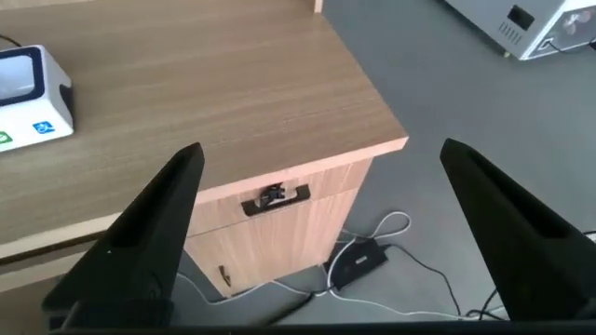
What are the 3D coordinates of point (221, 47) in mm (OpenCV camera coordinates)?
(-133, -206, 523)

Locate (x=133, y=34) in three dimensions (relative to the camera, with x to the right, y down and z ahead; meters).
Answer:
(-0.284, -0.228, 0.518)

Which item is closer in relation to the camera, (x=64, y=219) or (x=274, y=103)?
(x=64, y=219)

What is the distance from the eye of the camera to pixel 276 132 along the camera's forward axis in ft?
1.445

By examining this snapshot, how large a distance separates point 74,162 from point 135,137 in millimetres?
77

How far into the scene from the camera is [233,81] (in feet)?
1.586

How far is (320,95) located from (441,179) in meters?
1.056

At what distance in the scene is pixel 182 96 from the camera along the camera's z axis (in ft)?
1.492

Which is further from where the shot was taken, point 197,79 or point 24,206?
point 197,79

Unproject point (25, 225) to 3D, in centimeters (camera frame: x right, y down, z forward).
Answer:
(-30.4, 6.6, 33.4)

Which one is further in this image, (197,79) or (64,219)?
(197,79)

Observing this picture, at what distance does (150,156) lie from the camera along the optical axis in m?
0.395

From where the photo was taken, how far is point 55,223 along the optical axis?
339mm

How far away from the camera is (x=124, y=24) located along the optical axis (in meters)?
0.530

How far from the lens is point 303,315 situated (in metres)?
1.021

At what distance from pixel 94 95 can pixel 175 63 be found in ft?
0.421

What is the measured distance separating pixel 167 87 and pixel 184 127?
0.274ft

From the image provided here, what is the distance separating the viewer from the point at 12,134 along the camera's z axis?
0.366 meters

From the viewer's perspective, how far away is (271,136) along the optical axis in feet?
1.429

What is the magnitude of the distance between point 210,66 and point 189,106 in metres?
0.093

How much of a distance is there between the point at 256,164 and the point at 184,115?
0.130 m
